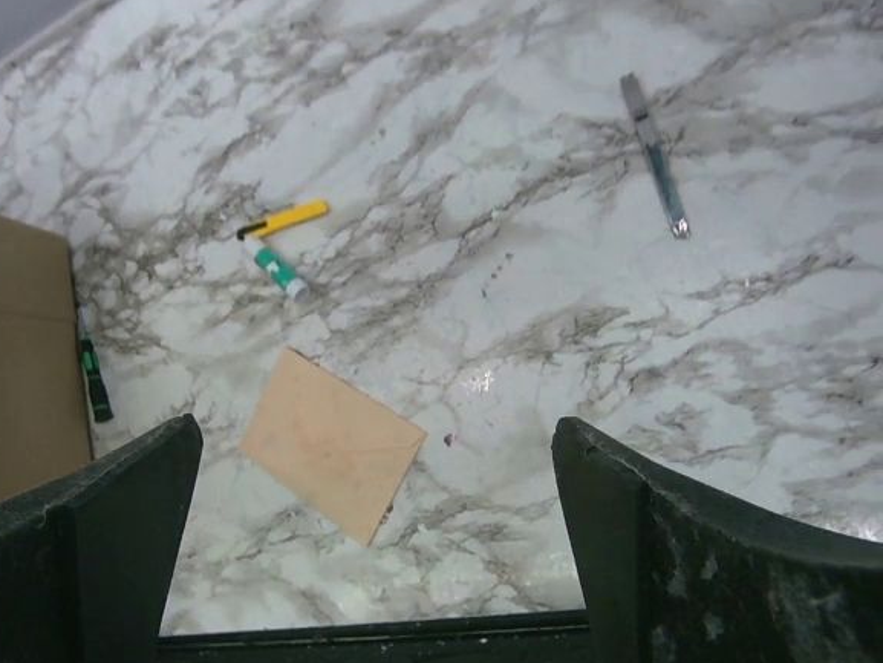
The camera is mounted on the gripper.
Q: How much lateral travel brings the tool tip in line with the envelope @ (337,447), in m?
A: left 0.046 meters
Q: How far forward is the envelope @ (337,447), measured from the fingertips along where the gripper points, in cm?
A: ~20.0 centimeters
